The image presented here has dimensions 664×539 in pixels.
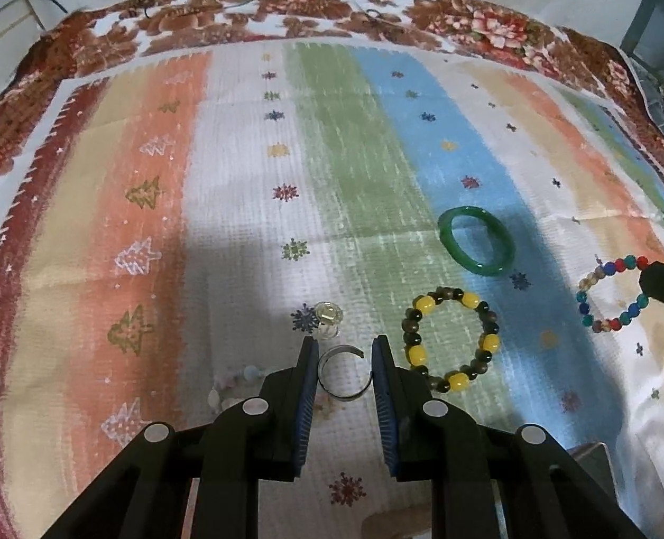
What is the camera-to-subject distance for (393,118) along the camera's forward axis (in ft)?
1.177

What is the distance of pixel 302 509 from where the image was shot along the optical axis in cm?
15.5

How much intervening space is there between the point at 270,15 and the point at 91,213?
1.834ft

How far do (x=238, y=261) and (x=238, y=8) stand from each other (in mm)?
647

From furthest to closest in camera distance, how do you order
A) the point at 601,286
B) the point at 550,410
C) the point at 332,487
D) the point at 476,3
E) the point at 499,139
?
the point at 476,3 → the point at 499,139 → the point at 601,286 → the point at 550,410 → the point at 332,487

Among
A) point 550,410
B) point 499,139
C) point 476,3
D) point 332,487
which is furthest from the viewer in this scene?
point 476,3

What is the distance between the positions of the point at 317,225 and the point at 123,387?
0.195 metres

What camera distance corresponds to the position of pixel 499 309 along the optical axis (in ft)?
0.788

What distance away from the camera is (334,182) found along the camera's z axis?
0.958 ft

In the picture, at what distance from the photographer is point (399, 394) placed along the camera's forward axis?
8.7 centimetres

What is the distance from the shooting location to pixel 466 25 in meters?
0.600

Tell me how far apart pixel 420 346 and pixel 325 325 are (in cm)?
6.7

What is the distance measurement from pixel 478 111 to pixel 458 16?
0.478m

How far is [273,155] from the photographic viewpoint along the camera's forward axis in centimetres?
30.2

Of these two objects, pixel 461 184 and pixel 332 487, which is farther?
pixel 461 184

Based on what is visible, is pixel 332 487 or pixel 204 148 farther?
pixel 204 148

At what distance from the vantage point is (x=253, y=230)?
25.6 centimetres

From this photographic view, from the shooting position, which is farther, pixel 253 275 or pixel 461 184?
pixel 461 184

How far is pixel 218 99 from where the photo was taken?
34.8 cm

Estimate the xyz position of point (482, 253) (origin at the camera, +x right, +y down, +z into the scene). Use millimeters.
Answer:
(135, -14, 269)

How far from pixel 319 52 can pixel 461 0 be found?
0.551 metres

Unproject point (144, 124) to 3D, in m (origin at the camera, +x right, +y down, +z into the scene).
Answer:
(-0.229, -0.174, 0.317)

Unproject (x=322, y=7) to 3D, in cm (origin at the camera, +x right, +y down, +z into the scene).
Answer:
(-2.8, -59.2, 55.8)
